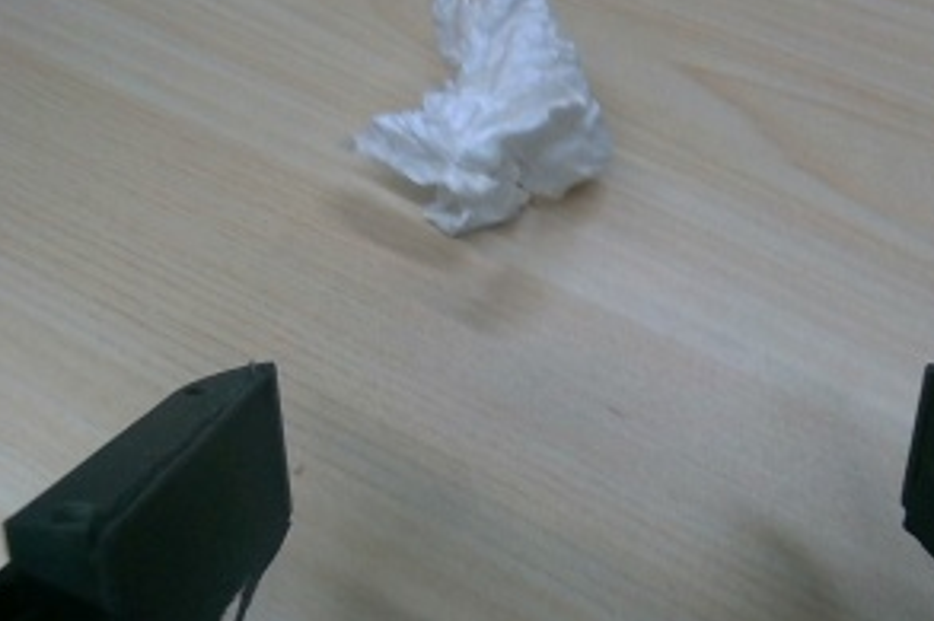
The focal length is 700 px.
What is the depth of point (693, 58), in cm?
16.6
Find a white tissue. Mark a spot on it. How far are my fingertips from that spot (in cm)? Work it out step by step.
Where the fingertips would meet: pixel (589, 383), depth ≈ 11.2 cm
White tissue: pixel (505, 138), depth ≈ 12.4 cm
Ahead = object depth - fingertip depth = 12.4 - 11.2 = 1.2 cm
Right of the fingertips ≈ -1.4 cm
Down from the fingertips ≈ -4.3 cm
Total distance = √(ahead² + right² + down²) = √(1.2² + (-1.4)² + (-4.3)²) = 4.7 cm
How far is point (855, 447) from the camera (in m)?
0.122
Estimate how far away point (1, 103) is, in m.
0.154
